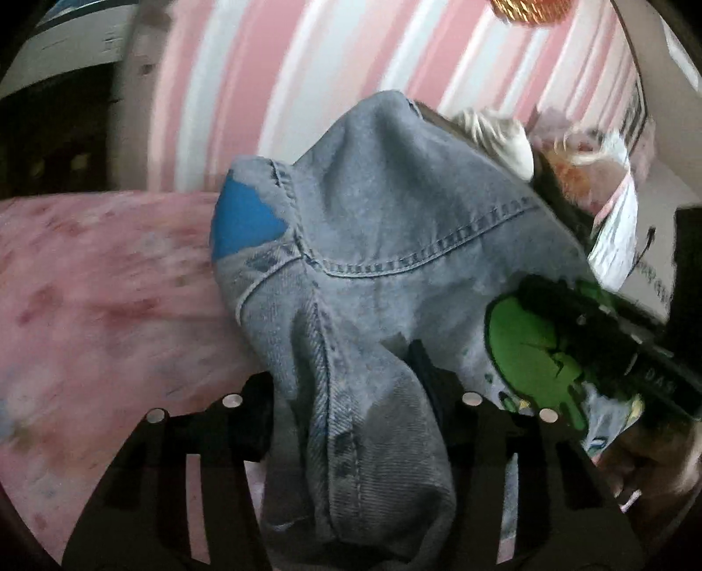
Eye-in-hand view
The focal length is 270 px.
Hey, which is nearer the camera, the spot at (216, 409) or the spot at (203, 197)?
Answer: Of the spot at (203, 197) and the spot at (216, 409), the one nearer the lens is the spot at (216, 409).
the spot at (119, 262) vs the spot at (367, 433), which is further away
Answer: Of the two, the spot at (119, 262) and the spot at (367, 433), the farther is the spot at (119, 262).
What's the distance to the spot at (167, 231) from the camera position? Roughly is fine.
Answer: The spot at (167, 231) sits 22 cm from the camera.
Between the spot at (241, 62) and the spot at (203, 197), how far is it? Roughly is fine.
Answer: The actual distance between the spot at (203, 197) and the spot at (241, 62) is close to 52 cm.
The spot at (241, 62) closer than the spot at (170, 389)? Return a boolean.
Answer: false
Distance from the spot at (216, 409) to the spot at (167, 231)? Roughly is fine.
Answer: The actual distance between the spot at (167, 231) and the spot at (216, 409) is close to 22 cm.
What's the spatial distance between the spot at (119, 262) and the spot at (367, 433)? Roughly is fine.
Answer: Straight-line distance, the spot at (119, 262) to the spot at (367, 433): 23 cm.
